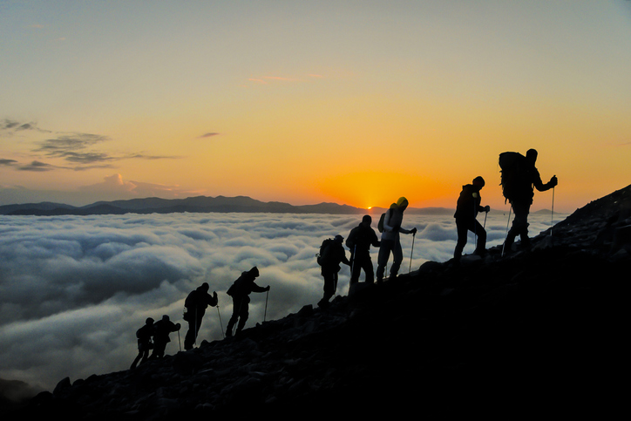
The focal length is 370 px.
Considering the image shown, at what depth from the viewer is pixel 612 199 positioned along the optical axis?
14.8 metres

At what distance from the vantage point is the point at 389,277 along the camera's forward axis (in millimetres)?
12000

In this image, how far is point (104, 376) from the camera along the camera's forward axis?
1385 centimetres

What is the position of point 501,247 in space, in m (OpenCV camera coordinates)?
(6.61, 1.33, 13.06)

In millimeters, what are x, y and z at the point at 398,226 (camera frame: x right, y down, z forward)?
(2528, 477, 11172)

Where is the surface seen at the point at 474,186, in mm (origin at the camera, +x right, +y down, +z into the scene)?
(4409, -677, 10195)

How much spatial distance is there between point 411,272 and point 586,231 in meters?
5.64

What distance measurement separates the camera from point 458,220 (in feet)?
33.0

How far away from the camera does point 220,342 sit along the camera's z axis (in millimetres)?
14117

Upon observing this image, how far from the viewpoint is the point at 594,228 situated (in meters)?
11.7

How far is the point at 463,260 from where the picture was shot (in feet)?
38.0

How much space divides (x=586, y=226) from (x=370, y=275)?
761 cm

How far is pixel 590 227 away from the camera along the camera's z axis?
12016 mm

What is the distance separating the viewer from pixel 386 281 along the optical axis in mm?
11633
